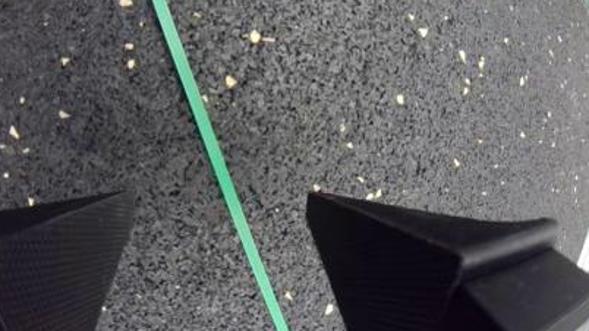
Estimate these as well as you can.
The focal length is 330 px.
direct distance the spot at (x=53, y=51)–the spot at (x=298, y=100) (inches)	4.3
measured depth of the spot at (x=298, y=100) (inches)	5.5
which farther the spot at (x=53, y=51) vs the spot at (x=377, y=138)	spot at (x=377, y=138)
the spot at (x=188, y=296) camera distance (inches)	5.5
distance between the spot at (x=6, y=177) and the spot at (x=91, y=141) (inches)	1.9
